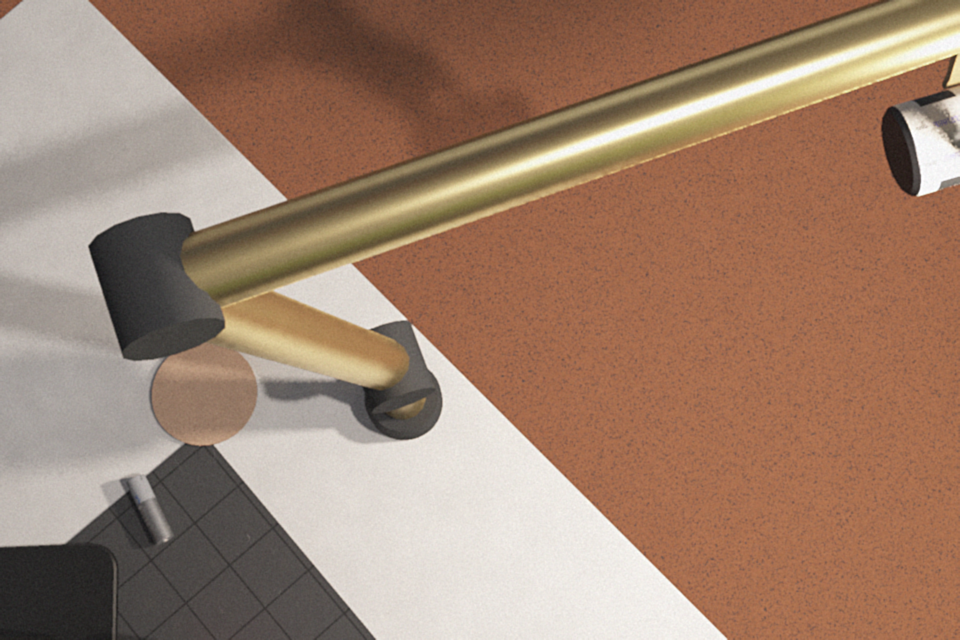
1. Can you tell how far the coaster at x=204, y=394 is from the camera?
124 centimeters
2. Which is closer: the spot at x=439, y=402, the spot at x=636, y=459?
the spot at x=439, y=402
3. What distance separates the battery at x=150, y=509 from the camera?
120 centimeters
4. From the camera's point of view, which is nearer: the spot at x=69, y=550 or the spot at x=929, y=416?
the spot at x=69, y=550
